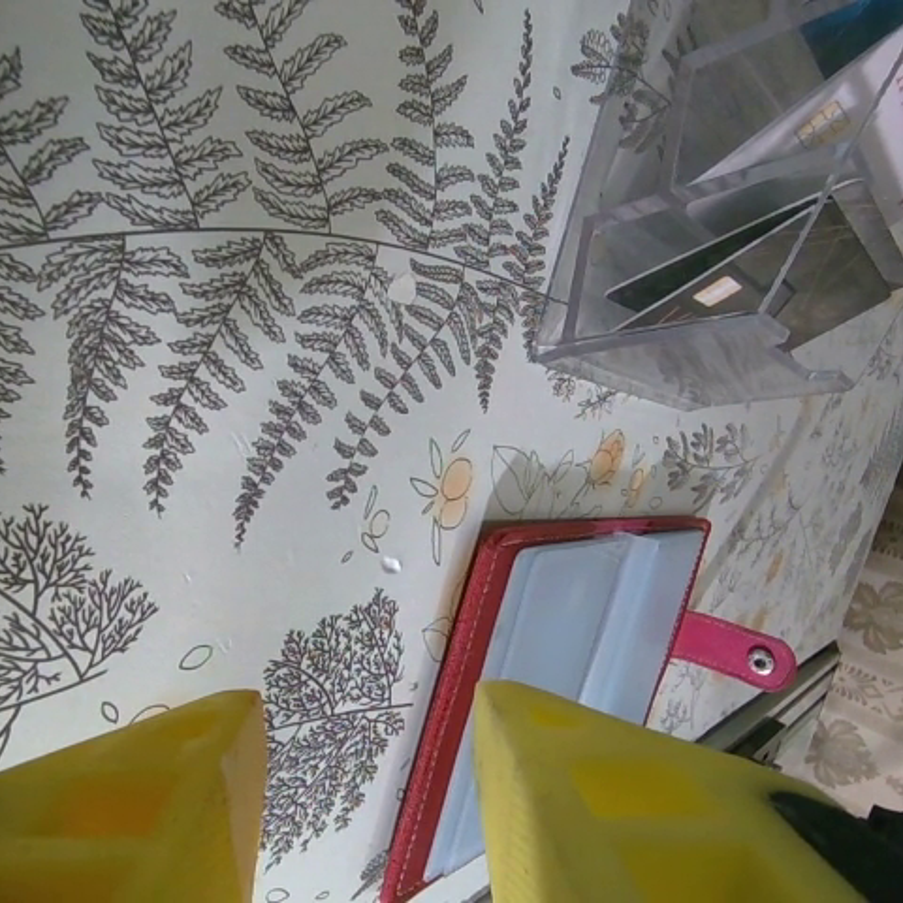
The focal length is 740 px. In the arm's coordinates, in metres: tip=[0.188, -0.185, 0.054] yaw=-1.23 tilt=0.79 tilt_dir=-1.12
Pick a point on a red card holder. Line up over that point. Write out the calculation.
Red card holder: at (753, 657)
Spot straight below the gripper: (189, 598)
Gap right in the image: about 0.225 m
Gap up in the image: about -0.119 m
Image right, in the arm's axes = (cos(yaw), sin(yaw)) = (cos(-1.23), sin(-1.23)) = (0.334, -0.942)
Image up, in the arm's axes = (-sin(yaw), cos(yaw)) = (0.942, 0.334)
Move = gap right * image right + gap up * image up = 0.225 * (0.334, -0.942) + (-0.119) * (0.942, 0.334) = (-0.037, -0.252) m
Goal = tip + move = (0.188, -0.185) + (-0.037, -0.252) = (0.151, -0.437) m
Length of the move = sqrt((-0.037)^2 + (-0.252)^2) = 0.255 m
Already lined up (within 0.02 m)? 0.255 >= 0.02, so no
